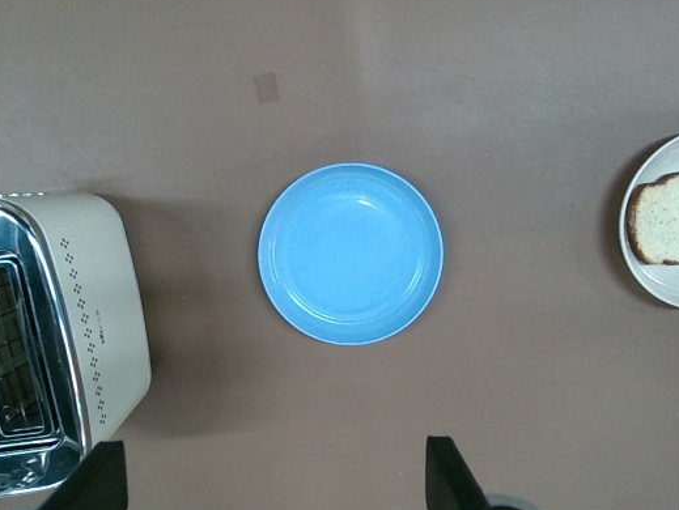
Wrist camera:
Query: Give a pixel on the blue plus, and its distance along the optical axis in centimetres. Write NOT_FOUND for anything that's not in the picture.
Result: NOT_FOUND
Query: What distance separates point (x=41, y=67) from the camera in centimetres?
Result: 53 cm
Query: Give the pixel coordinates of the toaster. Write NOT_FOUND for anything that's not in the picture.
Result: (x=100, y=305)
